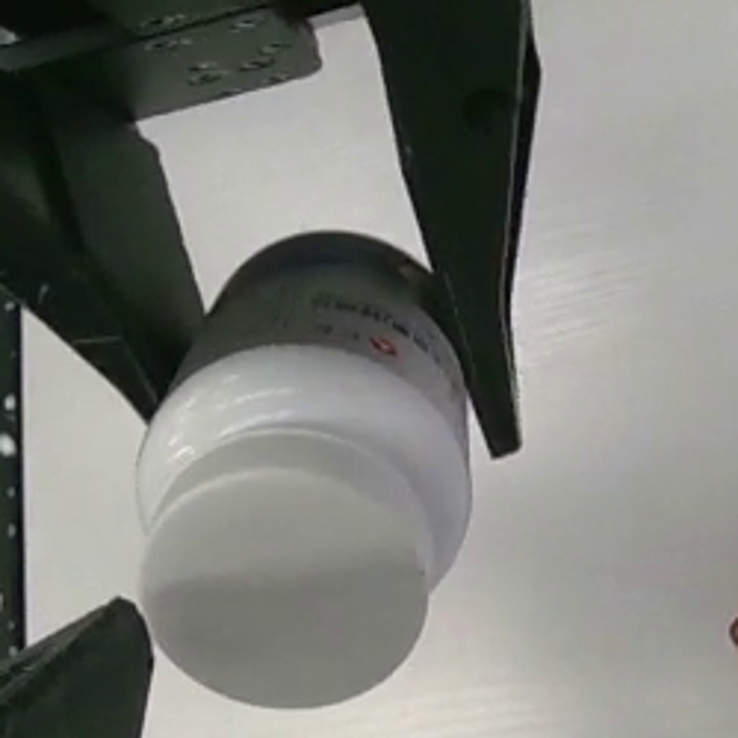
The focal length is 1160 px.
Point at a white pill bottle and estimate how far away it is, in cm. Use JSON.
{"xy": [305, 491], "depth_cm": 14.8}
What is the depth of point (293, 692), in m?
0.161
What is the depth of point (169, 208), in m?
0.227
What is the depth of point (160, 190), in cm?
22.6
